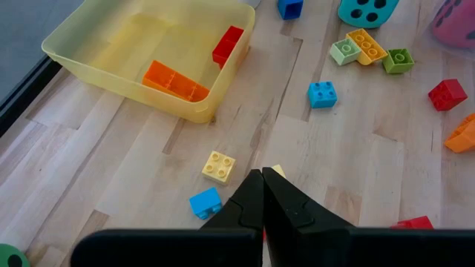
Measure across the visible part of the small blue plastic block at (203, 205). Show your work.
Real span ≈ 3.2 cm
Edge pixels: (193, 211), (219, 198)
Span in the image = √((219 - 193)² + (211 - 198)²) = 29 px
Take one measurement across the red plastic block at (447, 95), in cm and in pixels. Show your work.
Real span ≈ 3.5 cm
Edge pixels: (440, 84), (454, 106)
Span in the image = √((454 - 440)² + (106 - 84)²) = 26 px
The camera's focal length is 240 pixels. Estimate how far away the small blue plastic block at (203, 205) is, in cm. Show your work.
Depth = focal length · real span / span in the image = 240 · 3.2 / 29 = 26.5 cm
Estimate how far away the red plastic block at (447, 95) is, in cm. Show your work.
Depth = focal length · real span / span in the image = 240 · 3.5 / 26 = 32.3 cm
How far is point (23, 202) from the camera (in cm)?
30.0
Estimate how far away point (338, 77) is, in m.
0.374
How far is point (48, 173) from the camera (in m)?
0.315
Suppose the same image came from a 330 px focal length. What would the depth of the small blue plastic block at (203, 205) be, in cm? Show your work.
Depth = focal length · real span / span in the image = 330 · 3.2 / 29 = 36.4 cm
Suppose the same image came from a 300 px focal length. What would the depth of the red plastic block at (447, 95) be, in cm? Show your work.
Depth = focal length · real span / span in the image = 300 · 3.5 / 26 = 40.4 cm
